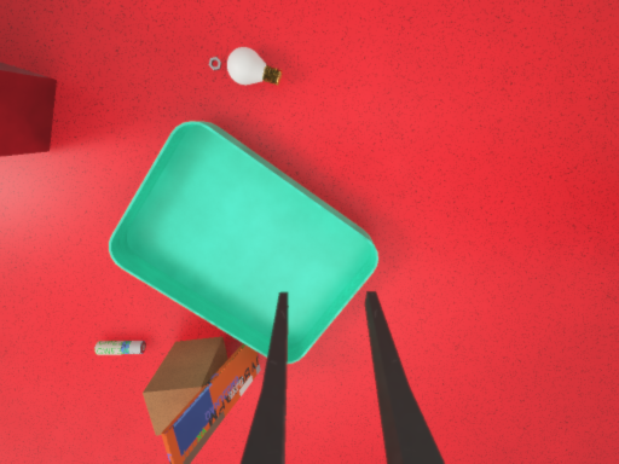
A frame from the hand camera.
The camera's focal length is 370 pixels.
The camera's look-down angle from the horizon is 74 deg.
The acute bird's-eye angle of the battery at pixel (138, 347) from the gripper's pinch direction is 1 deg.
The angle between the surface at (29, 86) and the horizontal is 90 deg.
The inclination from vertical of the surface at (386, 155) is 90 deg.
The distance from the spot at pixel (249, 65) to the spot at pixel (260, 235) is 155 millimeters.
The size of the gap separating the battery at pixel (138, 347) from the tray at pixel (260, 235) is 81 millimeters.
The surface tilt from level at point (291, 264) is 0 deg.
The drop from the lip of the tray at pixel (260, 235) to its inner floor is 30 millimeters.
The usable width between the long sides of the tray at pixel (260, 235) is 156 millimeters.
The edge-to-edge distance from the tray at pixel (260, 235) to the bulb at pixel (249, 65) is 43 millimeters.
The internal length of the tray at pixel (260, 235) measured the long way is 215 millimeters.
